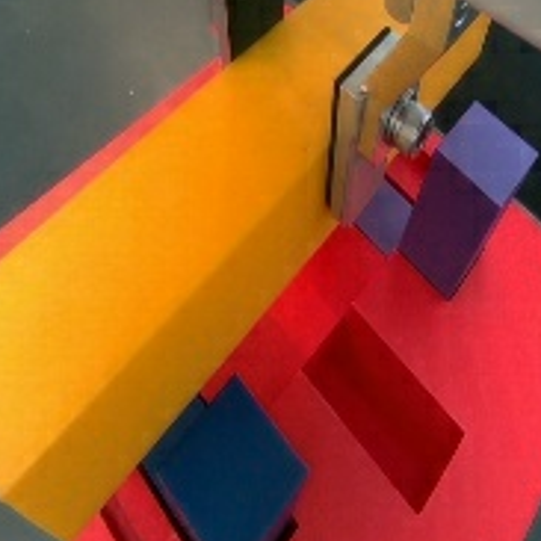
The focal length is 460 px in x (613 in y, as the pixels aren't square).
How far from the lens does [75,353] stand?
93 millimetres

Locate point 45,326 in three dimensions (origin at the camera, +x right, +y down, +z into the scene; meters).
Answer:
(-0.046, 0.009, 0.095)

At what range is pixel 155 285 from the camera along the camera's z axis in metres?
0.10

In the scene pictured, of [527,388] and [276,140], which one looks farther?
[527,388]

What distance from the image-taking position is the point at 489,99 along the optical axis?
29.3 cm

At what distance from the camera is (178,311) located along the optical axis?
0.324ft

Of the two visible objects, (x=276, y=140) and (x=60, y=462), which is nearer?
(x=60, y=462)

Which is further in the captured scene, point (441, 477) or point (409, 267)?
point (409, 267)

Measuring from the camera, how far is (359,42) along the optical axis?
134mm

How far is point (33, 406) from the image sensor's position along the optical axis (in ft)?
0.29

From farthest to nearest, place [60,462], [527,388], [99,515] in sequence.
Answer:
[527,388], [99,515], [60,462]

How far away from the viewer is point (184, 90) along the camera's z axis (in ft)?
0.85

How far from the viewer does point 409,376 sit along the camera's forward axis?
0.20m

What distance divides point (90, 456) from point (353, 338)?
147 mm

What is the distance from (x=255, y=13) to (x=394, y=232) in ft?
0.44

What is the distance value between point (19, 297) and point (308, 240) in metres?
0.08

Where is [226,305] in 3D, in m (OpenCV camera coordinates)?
(-0.011, 0.006, 0.115)

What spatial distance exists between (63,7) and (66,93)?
2.96 inches

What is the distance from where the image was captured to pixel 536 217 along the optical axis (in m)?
0.30

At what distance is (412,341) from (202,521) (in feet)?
0.39

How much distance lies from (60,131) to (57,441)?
0.871 ft

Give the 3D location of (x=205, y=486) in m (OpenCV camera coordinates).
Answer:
(-0.017, 0.044, 0.126)

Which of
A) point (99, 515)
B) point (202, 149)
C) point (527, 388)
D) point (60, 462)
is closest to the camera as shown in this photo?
point (60, 462)
